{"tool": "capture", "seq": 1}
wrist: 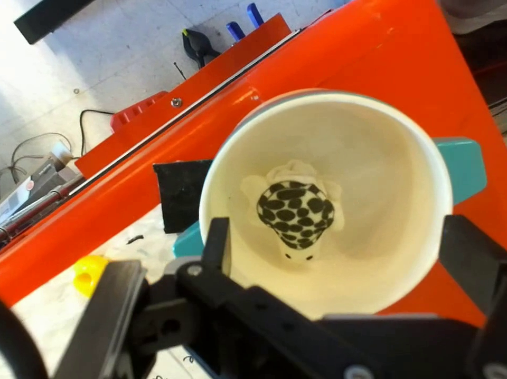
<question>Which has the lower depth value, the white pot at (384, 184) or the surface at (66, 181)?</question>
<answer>Should be the white pot at (384, 184).</answer>
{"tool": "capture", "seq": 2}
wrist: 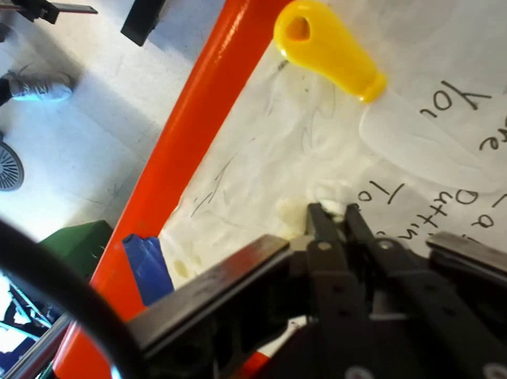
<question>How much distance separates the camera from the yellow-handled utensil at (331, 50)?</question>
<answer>16 centimetres or so.</answer>
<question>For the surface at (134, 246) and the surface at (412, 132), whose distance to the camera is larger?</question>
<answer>The more distant is the surface at (134, 246).</answer>
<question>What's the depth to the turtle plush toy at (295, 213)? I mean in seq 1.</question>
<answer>Looks like 22 centimetres.</answer>
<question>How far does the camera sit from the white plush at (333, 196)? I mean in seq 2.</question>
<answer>About 19 centimetres from the camera.</answer>
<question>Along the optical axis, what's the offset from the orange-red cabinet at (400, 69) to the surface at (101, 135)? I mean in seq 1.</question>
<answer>The surface at (101, 135) is 106 centimetres farther back.</answer>
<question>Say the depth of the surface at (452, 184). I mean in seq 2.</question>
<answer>About 17 centimetres from the camera.</answer>
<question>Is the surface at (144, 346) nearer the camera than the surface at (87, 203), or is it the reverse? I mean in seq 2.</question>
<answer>That would be the surface at (144, 346).</answer>
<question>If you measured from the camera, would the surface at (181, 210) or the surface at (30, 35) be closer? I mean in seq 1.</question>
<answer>That's the surface at (181, 210).</answer>
